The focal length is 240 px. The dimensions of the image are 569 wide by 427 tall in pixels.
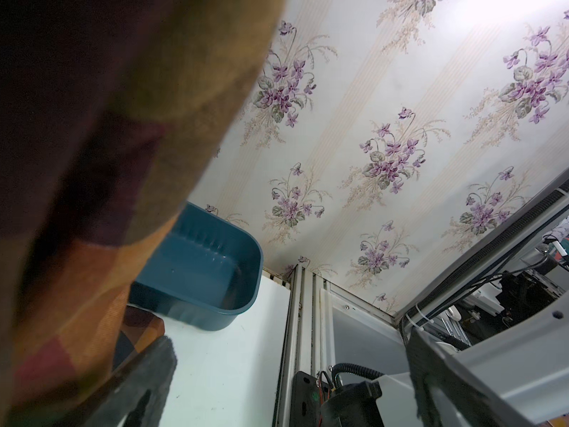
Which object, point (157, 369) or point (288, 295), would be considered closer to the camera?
point (157, 369)

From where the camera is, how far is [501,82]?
1.164 feet

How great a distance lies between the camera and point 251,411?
0.301 meters

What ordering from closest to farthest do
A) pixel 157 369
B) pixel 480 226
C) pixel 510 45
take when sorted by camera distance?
1. pixel 157 369
2. pixel 510 45
3. pixel 480 226

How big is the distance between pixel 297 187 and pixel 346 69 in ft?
0.679

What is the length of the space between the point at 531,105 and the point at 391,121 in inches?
8.31

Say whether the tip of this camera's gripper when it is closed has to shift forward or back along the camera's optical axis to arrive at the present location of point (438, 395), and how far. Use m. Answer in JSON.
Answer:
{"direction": "back", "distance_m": 0.017}

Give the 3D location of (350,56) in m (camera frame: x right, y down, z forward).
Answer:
(0.104, -0.230, 0.367)

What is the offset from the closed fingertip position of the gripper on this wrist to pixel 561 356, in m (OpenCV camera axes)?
(0.193, 0.046, 0.068)

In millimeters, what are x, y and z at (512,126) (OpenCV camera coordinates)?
(377, -135, 378)

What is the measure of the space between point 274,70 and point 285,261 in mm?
363

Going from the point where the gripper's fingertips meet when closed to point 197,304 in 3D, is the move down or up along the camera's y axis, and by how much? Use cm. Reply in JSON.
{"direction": "down", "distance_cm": 5.3}

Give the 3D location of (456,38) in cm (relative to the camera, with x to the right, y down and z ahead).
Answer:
(25.3, -24.1, 33.9)

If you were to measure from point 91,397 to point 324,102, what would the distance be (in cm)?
41.8

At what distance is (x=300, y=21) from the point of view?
13.99 inches

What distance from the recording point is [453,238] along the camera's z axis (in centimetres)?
48.1

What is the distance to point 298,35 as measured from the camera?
0.364 meters

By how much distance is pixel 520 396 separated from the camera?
0.549 ft

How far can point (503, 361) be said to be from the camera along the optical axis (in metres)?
0.182

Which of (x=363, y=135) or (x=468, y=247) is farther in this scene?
(x=468, y=247)

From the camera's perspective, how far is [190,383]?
0.288 m

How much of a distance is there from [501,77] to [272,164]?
0.386m

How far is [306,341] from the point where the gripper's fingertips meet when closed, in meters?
0.357

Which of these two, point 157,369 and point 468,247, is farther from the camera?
point 468,247

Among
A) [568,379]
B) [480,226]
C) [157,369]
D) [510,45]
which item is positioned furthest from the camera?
[480,226]

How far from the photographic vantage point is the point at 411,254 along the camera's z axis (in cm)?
50.9

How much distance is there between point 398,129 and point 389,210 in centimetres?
14.8
